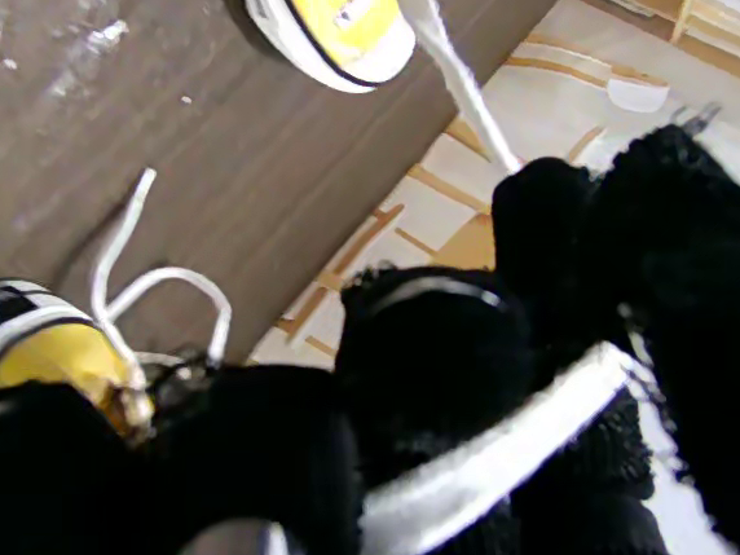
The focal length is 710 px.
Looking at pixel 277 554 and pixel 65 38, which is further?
pixel 65 38

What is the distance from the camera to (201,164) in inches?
14.07

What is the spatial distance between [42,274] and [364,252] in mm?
293

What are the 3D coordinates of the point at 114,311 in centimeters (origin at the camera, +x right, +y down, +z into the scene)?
(-13.1, 1.7, 35.8)

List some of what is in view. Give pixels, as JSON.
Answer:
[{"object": "lace", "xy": [489, 457]}]

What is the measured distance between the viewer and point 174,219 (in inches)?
14.31

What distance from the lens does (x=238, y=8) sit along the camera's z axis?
1.033ft

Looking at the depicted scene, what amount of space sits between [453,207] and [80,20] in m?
0.361

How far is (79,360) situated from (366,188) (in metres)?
0.338

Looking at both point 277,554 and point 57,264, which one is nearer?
point 277,554

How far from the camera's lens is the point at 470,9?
0.496 meters

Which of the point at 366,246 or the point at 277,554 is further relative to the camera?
the point at 366,246

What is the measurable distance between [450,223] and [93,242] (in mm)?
304

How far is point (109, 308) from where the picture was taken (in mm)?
352

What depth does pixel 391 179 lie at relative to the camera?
0.575 m

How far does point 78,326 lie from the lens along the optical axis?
0.272 m

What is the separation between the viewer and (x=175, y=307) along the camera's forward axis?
41.3 cm

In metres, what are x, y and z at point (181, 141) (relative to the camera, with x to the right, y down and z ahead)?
(-0.090, -0.065, 0.334)
